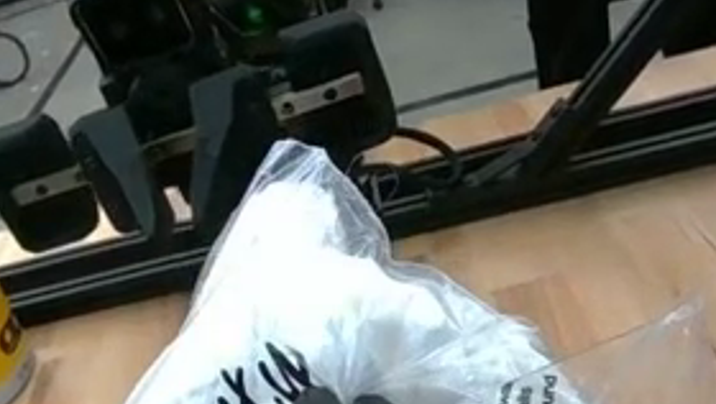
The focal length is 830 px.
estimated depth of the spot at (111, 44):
36.8 cm
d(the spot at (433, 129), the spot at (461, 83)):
225.9 cm
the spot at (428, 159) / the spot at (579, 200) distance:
11.3 cm
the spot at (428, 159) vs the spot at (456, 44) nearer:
the spot at (428, 159)
